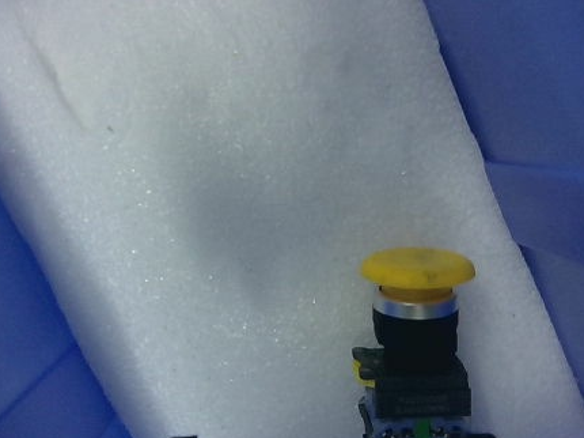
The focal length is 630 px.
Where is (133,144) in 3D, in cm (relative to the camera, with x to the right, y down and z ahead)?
(-5.9, -2.7, 23.3)

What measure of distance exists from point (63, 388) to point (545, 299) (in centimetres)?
18.0

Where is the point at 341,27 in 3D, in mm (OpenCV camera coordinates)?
(18, -69, 229)

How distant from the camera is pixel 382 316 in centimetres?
21.6

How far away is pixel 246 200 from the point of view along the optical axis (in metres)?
0.235

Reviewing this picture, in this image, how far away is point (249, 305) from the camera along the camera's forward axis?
0.239 meters

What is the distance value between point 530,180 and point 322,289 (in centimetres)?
8.4

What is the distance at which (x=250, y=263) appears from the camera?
23.7cm

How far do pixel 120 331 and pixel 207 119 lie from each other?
0.286ft

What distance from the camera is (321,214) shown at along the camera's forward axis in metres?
0.236

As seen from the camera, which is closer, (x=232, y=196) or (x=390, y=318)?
(x=390, y=318)

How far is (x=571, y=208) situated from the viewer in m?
0.177

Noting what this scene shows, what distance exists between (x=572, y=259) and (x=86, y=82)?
0.177m

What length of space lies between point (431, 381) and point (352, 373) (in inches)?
1.48

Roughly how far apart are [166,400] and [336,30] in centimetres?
15.3

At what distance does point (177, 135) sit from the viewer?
0.765ft

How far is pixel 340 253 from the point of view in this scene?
0.237 meters

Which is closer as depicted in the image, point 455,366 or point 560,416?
point 455,366

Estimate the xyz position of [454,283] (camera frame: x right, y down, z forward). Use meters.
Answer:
(0.053, 0.021, 0.207)

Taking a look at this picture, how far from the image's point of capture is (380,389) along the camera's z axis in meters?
0.213

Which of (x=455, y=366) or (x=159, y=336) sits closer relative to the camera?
(x=455, y=366)
